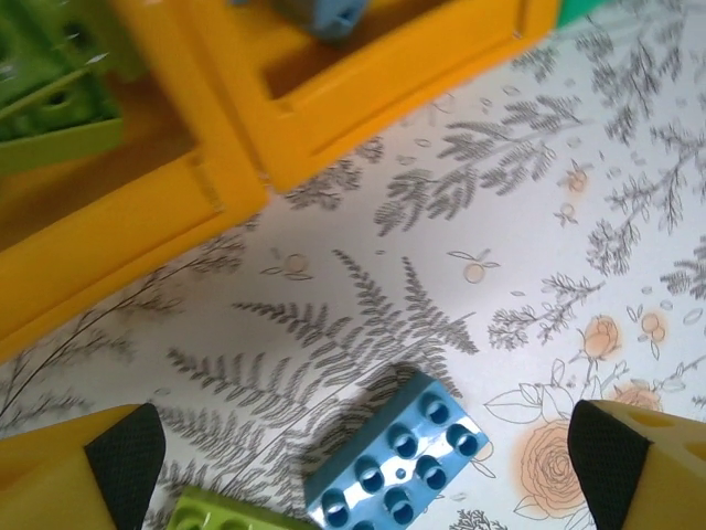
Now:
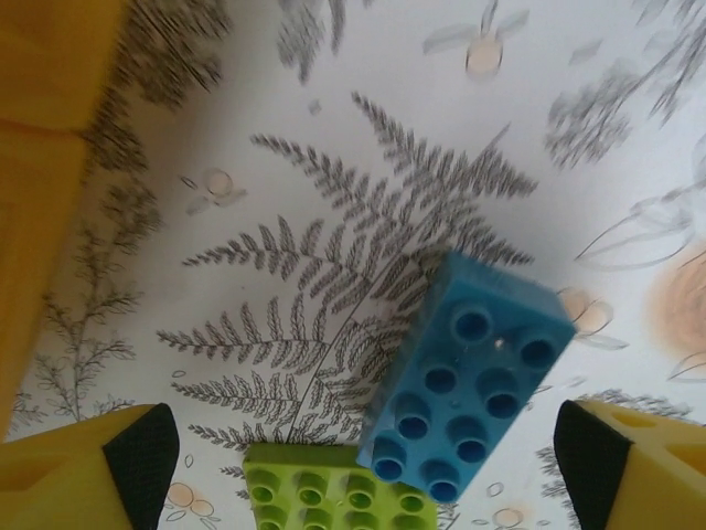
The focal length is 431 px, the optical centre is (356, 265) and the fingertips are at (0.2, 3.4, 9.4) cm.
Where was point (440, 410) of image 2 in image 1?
[388, 477]
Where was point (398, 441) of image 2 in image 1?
[347, 498]
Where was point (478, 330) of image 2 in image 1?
[441, 418]
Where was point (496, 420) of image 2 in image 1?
[430, 490]
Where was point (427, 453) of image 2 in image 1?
[367, 512]
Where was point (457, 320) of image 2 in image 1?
[429, 408]
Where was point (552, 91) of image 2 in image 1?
[498, 305]
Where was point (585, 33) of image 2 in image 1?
[519, 285]
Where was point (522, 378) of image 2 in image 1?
[452, 465]
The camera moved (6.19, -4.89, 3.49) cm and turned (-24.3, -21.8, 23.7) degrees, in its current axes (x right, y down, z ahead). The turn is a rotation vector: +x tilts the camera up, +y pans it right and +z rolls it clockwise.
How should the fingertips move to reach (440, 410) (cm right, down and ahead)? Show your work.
In image 1: (388, 477)
Lens distortion: small
With the camera's turn undone = (388, 477) rotated by (24.3, 21.8, -23.7) degrees = (603, 230)
Shift in y = 230 - 410 = -180 px
Pixels from centre = 230 - 265 = -35 px
Depth = (focal length · move down - pixels from centre · move ahead) / shift = (431 · (-4.89) - (-35) · 3.49) / (-180) = (-2107.59 - (-122.15)) / (-180) = -1985.44 / (-180) = 11.0 cm
Right of the camera = (x - centre x) · depth / focal length = (440 - 356) · 11.0 / 431 = 2.1 cm
Down from the camera = (y - centre y) · depth / focal length = (410 - 265) · 11.0 / 431 = 3.7 cm
From the fingertips = (right, down, depth) - fingertips = (2.1, 3.7, 11.0) - (0.2, 3.4, 9.4) = (1.9, 0.3, 1.6) cm
Would the fingertips close on that exact spot? maybe
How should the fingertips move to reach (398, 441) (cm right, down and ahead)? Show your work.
In image 1: (347, 498)
Lens distortion: small
With the camera's turn undone = (347, 498) rotated by (24.3, 21.8, -23.7) degrees = (565, 261)
Shift in y = 261 - 441 = -180 px
Pixels from centre = 261 - 265 = -4 px
Depth = (focal length · move down - pixels from centre · move ahead) / shift = (431 · (-4.89) - (-4) · 3.49) / (-180) = (-2107.59 - (-13.96)) / (-180) = -2093.63 / (-180) = 11.6 cm
Right of the camera = (x - centre x) · depth / focal length = (398 - 356) · 11.6 / 431 = 1.1 cm
Down from the camera = (y - centre y) · depth / focal length = (441 - 265) · 11.6 / 431 = 4.7 cm
From the fingertips = (right, down, depth) - fingertips = (1.1, 4.7, 11.6) - (0.2, 3.4, 9.4) = (0.9, 1.3, 2.2) cm
Would the fingertips close on that exact spot? no
